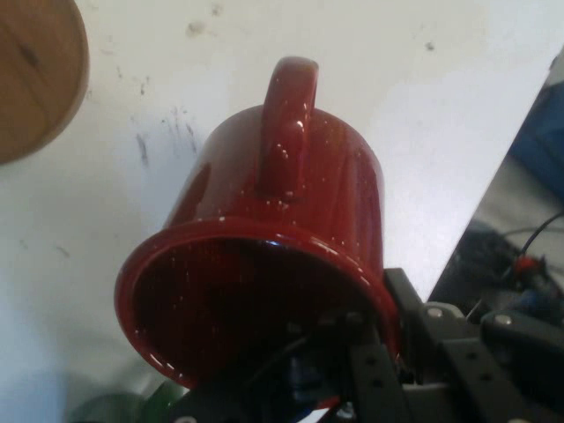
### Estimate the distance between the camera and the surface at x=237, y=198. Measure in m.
0.149

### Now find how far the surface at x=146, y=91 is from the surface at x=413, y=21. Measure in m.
0.197

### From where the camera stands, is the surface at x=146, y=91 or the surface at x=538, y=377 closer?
surface at x=538, y=377

